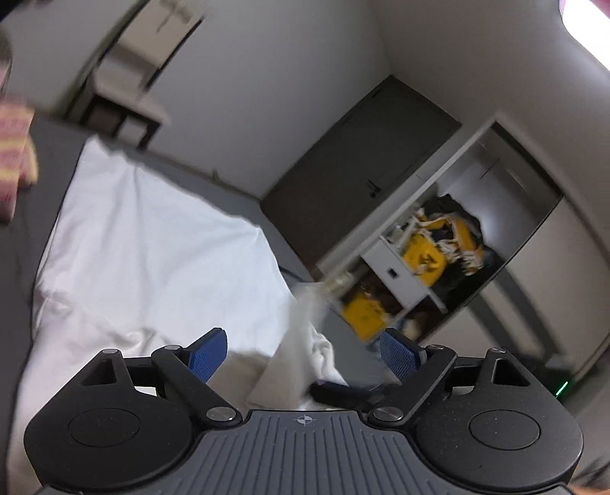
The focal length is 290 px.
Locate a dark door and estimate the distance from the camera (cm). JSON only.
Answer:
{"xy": [366, 168], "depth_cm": 253.4}

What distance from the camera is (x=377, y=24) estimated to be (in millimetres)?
1799

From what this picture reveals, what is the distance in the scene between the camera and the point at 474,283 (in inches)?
69.43

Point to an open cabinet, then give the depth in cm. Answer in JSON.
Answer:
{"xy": [439, 267], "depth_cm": 185.5}

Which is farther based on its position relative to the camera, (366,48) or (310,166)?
(310,166)

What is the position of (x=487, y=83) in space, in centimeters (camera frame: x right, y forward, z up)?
(138.2, 151.3, 134.7)

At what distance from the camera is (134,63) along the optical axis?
3.220ft

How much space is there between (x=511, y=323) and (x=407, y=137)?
1.869m

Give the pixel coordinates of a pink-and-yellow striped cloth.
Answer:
(15, 152)

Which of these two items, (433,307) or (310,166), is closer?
(433,307)

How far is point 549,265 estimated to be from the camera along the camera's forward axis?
1.489m

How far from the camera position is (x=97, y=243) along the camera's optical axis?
0.743 feet

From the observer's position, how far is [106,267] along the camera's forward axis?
0.724 ft

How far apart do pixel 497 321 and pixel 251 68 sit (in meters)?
2.420

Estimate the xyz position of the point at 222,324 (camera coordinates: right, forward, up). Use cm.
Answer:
(-9.6, 31.1, -7.2)

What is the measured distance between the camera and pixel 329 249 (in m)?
2.599

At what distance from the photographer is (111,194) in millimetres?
291

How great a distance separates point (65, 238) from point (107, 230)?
6.1cm

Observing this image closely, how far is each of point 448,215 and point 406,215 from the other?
0.353m

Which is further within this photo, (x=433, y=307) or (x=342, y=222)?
(x=342, y=222)
